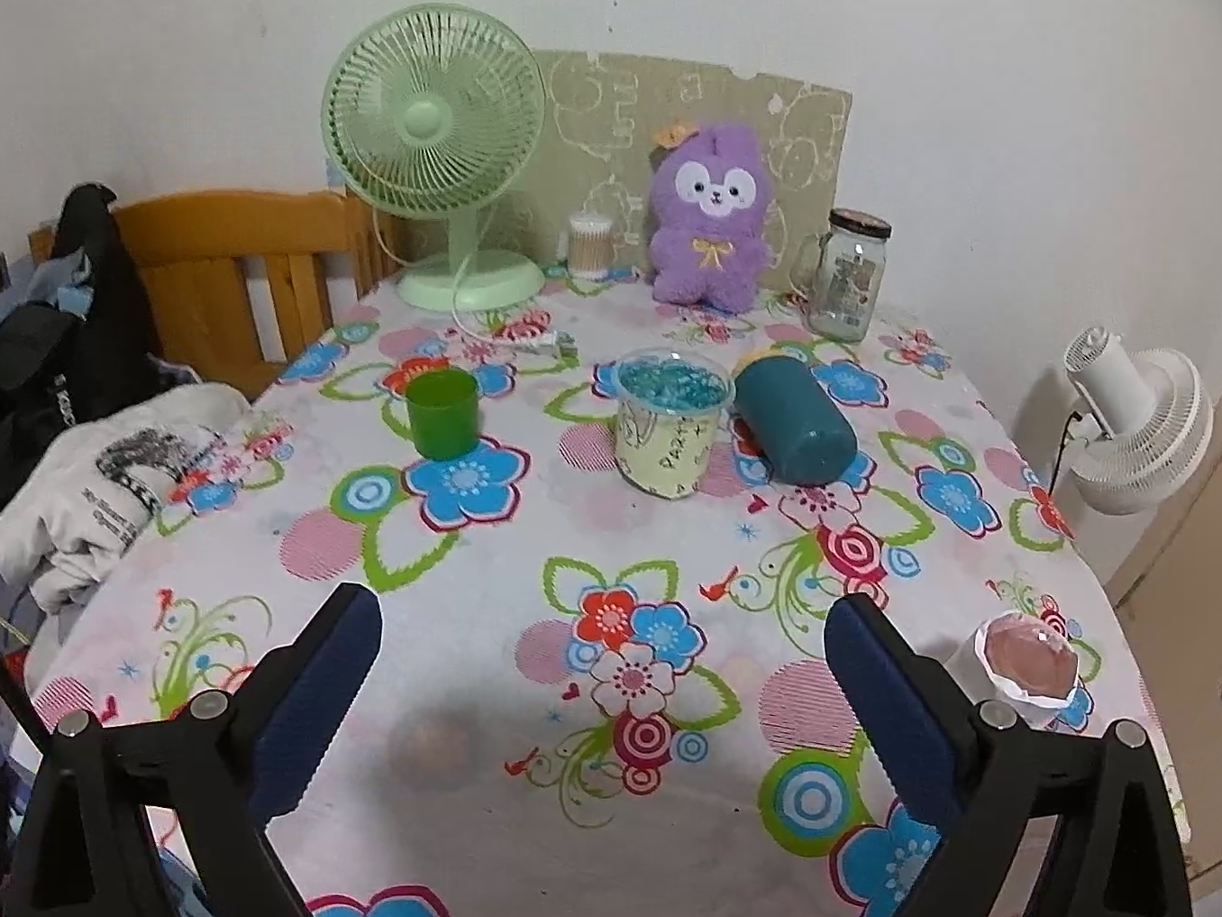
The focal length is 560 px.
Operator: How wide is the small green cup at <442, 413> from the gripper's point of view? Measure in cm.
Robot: 4.9 centimeters
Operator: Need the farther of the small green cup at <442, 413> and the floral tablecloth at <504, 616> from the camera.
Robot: the small green cup
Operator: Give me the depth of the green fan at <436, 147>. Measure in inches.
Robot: 17.4 inches
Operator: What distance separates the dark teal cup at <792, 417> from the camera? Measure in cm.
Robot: 36.4 centimeters
